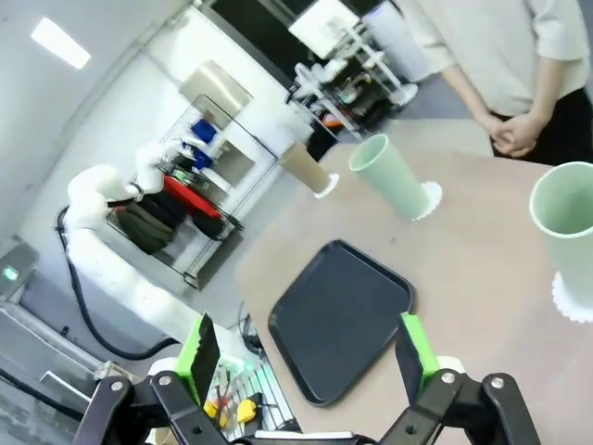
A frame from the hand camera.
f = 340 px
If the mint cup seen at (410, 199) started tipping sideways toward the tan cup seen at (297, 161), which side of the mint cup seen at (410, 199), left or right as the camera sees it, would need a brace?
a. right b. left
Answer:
b. left
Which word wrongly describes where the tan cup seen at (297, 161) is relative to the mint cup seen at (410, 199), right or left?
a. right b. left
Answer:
a. right
